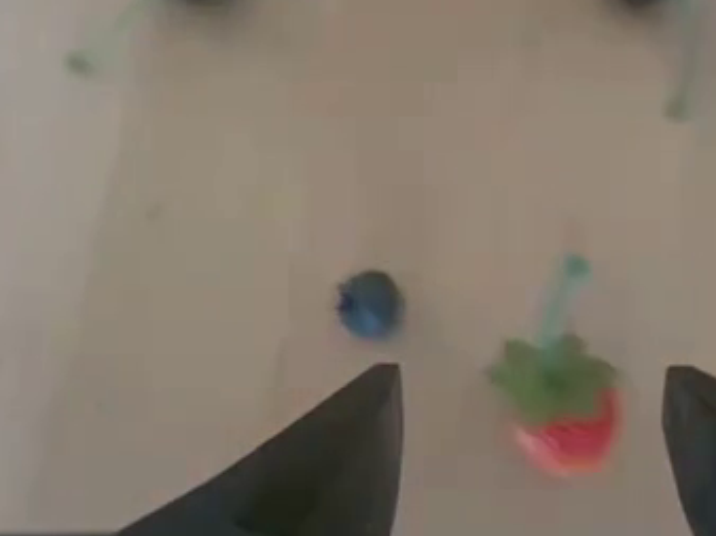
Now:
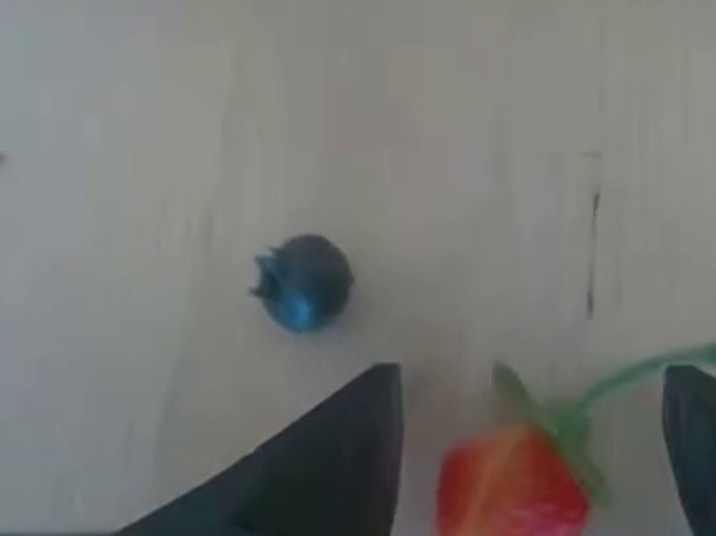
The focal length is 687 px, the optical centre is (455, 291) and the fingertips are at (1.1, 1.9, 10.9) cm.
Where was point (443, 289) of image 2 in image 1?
[467, 306]
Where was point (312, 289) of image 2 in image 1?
[376, 307]
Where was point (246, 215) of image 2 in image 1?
[328, 255]
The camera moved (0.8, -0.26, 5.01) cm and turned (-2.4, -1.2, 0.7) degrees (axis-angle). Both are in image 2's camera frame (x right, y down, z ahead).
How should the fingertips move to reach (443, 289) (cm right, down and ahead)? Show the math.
Match in image 1: (467, 306)
Lens distortion: small
With the camera's turn undone = (467, 306) rotated by (2.4, 1.2, -0.7) degrees = (481, 277)
Shift in x = 481 - 443 = 38 px
Pixels from centre = 481 - 455 = 26 px
Depth = (focal length · move right - pixels from centre · move ahead) / shift = (687 · 0.8 - 26 · 5.01) / 38 = (549.6 - 130.26) / 38 = 419.34 / 38 = 11.0 cm
Right of the camera = (x - centre x) · depth / focal length = (443 - 455) · 11.0 / 687 = -0.2 cm
Down from the camera = (y - centre y) · depth / focal length = (289 - 291) · 11.0 / 687 = 0.0 cm
Offset = (right, down, depth) - fingertips = (-0.2, 0.0, 11.0) - (1.1, 1.9, 10.9) = (-1.3, -1.9, 0.1) cm
Would the fingertips close on that exact spot? maybe
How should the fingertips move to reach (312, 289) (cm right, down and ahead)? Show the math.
Match in image 1: (376, 307)
Lens distortion: small
With the camera's turn undone = (376, 307) rotated by (2.4, 1.2, -0.7) degrees = (391, 279)
Shift in x = 391 - 312 = 79 px
Pixels from centre = 391 - 455 = -64 px
Depth = (focal length · move right - pixels from centre · move ahead) / shift = (687 · 0.8 - (-64) · 5.01) / 79 = (549.6 - (-320.64)) / 79 = 870.24 / 79 = 11.0 cm
Right of the camera = (x - centre x) · depth / focal length = (312 - 455) · 11.0 / 687 = -2.3 cm
Down from the camera = (y - centre y) · depth / focal length = (289 - 291) · 11.0 / 687 = 0.0 cm
Offset = (right, down, depth) - fingertips = (-2.3, 0.0, 11.0) - (1.1, 1.9, 10.9) = (-3.4, -1.9, 0.1) cm
Would the fingertips close on that exact spot? maybe
